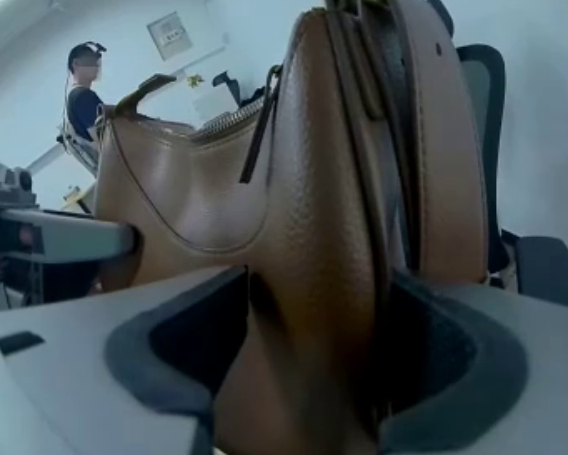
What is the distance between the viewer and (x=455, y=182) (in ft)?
0.28

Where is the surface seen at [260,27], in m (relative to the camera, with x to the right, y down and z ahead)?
(-0.235, -1.610, 1.627)

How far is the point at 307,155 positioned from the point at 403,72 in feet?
0.16

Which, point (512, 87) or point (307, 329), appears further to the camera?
point (512, 87)

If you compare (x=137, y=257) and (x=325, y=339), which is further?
(x=137, y=257)

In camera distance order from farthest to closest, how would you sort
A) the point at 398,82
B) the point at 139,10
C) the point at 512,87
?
the point at 139,10
the point at 512,87
the point at 398,82

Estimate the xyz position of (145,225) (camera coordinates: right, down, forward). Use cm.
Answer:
(-9.0, 0.2, 15.9)

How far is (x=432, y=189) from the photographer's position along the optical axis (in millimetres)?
83

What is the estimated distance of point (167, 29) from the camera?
98.80 inches

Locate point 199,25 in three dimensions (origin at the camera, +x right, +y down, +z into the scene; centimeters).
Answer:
(-124.4, -260.4, 258.9)

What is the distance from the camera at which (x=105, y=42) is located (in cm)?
235.2

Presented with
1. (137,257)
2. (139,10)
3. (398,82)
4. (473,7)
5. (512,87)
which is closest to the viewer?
(398,82)

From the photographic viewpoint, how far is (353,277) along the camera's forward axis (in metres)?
0.08

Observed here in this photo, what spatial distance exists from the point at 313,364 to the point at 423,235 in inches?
2.43

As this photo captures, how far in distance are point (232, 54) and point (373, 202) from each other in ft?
12.07

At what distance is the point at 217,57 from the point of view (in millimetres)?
2888

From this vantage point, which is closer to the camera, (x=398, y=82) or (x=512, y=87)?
(x=398, y=82)

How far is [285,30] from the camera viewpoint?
1353 millimetres

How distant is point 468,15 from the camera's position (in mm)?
417

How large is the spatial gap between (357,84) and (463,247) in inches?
3.19

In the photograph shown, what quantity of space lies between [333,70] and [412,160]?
4.2 centimetres

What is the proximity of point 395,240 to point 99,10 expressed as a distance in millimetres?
4156

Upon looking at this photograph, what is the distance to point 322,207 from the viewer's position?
76 millimetres
